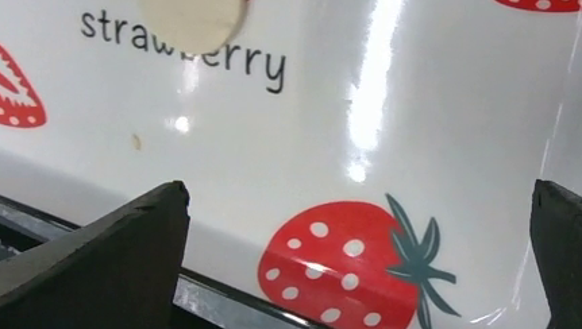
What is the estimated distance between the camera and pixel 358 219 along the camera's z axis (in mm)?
233

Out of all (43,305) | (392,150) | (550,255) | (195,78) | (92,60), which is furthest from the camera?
(92,60)

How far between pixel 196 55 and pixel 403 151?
0.316 ft

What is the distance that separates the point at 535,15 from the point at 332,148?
0.299ft

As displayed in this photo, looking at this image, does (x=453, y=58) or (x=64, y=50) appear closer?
(x=453, y=58)

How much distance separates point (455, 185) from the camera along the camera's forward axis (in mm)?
207

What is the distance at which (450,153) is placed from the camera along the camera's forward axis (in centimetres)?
20.3

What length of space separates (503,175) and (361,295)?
0.266 feet

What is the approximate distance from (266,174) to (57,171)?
130 mm

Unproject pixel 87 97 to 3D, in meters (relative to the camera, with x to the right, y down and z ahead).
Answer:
(-0.096, -0.032, 0.289)

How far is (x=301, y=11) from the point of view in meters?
0.215

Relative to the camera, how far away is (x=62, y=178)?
31.7cm

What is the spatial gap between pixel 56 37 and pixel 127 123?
0.178 feet

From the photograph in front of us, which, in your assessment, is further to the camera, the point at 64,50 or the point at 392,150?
the point at 64,50

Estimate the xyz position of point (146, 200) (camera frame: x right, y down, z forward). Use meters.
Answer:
(-0.031, 0.008, 0.133)

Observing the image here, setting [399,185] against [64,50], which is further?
[64,50]

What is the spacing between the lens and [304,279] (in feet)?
0.832

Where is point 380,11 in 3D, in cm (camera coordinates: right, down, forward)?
(3.1, -5.4, 19.9)

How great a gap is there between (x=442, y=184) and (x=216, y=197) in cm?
10.6

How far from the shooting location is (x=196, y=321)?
12.29 inches

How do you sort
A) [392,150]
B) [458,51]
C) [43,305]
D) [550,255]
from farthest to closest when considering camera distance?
[392,150] > [458,51] > [550,255] > [43,305]

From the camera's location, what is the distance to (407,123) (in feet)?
0.683

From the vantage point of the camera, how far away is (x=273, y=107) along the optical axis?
0.236 m
